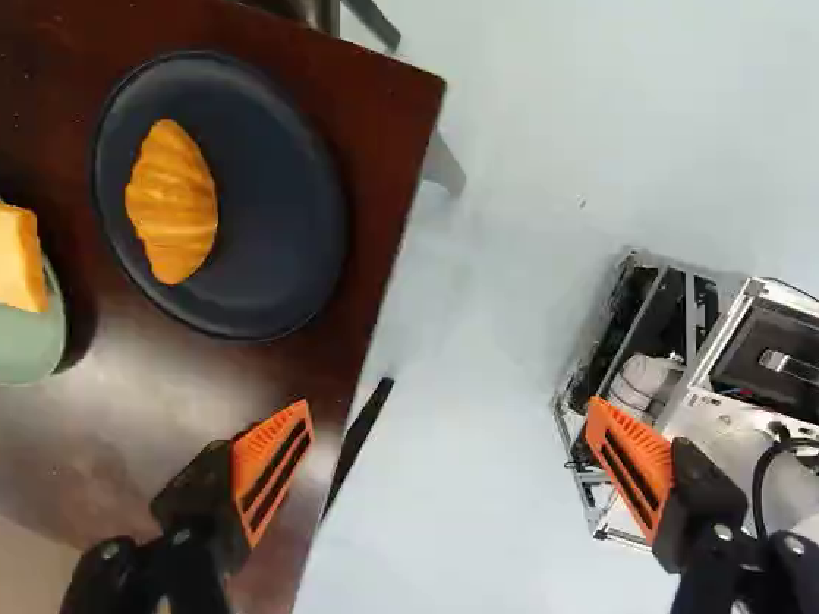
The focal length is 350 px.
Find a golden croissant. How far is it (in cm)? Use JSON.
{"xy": [169, 191], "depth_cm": 30.2}
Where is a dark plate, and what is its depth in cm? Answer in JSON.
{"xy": [270, 271], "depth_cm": 34.9}
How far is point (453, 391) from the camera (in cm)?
118.4
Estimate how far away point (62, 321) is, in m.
0.38
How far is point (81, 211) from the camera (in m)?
0.35
